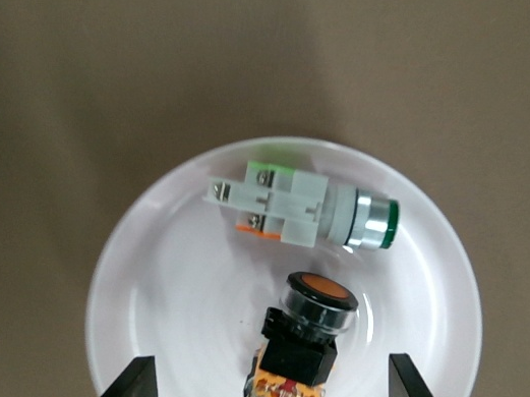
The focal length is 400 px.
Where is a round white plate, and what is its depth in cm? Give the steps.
Location: (184, 288)
Edge pixels: (90, 299), (478, 299)
Size in the image = 478 - 90 = 388 px
True size ≈ 18.2 cm
Depth = focal length × true size / size in the image = 400 × 18.2 / 388 = 18.8 cm
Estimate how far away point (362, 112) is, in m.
0.192
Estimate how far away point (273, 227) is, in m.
0.162
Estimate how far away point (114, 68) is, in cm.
18.8
